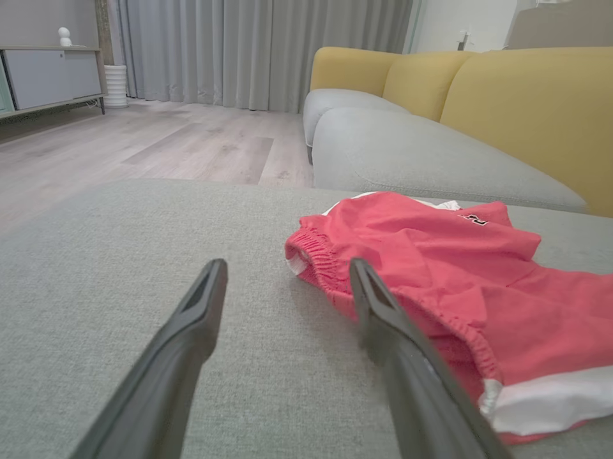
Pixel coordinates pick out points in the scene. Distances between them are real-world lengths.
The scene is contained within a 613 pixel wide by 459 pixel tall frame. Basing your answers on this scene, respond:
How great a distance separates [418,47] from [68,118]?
10.317ft

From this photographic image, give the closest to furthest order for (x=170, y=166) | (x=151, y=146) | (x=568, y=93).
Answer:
(x=568, y=93) → (x=170, y=166) → (x=151, y=146)

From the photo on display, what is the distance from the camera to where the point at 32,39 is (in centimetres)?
213.3

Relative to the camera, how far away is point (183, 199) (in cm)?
38.5

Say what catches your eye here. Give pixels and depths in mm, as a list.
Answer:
- garment (484, 287): 203 mm

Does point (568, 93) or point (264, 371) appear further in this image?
point (568, 93)

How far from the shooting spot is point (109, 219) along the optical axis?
0.33m

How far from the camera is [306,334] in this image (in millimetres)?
211

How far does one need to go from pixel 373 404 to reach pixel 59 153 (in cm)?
208.1

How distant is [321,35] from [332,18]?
18.7 centimetres

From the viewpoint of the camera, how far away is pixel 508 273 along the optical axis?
0.884 ft

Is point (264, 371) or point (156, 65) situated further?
point (156, 65)

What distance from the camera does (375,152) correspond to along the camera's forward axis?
79.4cm

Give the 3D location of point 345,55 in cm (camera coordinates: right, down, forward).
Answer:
(32.5, -145.9, 268.0)

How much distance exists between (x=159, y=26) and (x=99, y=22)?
0.63 metres

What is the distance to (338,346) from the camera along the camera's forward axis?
205 mm

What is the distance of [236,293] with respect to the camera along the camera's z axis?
0.23 meters

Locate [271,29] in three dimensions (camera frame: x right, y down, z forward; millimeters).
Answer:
(-377, -2124, 3349)
